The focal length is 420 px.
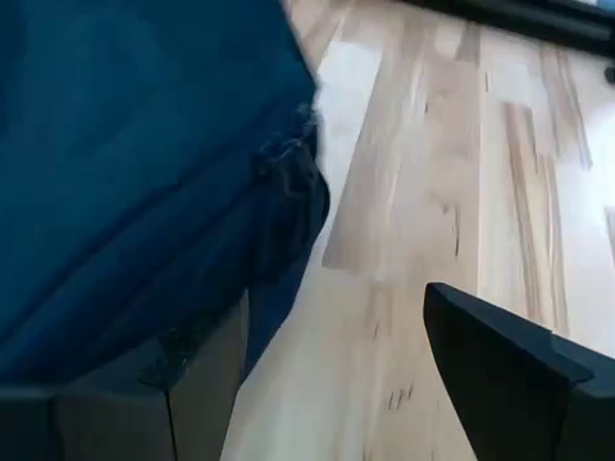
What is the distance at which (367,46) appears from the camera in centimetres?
36.2

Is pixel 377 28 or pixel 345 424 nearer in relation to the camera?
pixel 345 424

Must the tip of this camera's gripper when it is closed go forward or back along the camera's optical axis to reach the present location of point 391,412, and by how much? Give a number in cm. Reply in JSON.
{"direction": "forward", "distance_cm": 7.5}

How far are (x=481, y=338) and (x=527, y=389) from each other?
0.046ft

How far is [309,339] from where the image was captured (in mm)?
199

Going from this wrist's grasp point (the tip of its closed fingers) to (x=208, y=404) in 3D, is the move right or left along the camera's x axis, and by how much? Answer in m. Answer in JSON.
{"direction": "left", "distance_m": 0.027}

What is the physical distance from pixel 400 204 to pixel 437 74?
0.157m

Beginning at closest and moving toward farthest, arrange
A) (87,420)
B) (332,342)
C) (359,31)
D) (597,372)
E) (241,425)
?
(87,420) → (597,372) → (241,425) → (332,342) → (359,31)

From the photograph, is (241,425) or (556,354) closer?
(556,354)

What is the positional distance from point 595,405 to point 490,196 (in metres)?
0.242

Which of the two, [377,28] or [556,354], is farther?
[377,28]

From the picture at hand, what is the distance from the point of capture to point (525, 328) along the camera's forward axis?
3.04 inches

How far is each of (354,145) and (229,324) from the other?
0.220 metres

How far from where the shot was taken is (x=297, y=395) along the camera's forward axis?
183mm

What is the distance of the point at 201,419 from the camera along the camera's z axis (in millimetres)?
70

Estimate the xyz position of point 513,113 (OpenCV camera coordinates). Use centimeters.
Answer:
(16.6, -9.5, 33.6)

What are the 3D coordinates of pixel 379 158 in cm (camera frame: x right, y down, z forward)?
(4.9, -4.9, 28.1)

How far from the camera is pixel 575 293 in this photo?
239mm

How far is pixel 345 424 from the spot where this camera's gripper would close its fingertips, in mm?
95

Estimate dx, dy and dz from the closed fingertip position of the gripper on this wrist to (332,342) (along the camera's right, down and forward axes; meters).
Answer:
(0.003, 0.034, 0.091)

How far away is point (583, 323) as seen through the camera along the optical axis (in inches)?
8.98

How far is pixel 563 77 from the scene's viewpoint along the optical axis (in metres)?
0.382

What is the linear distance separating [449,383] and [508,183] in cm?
22.9

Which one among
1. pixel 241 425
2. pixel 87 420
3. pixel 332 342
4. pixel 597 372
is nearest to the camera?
pixel 87 420

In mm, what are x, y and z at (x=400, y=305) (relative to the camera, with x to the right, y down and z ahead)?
(49, 39, 218)

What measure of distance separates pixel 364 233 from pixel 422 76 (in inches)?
7.07

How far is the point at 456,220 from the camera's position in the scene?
0.258 m
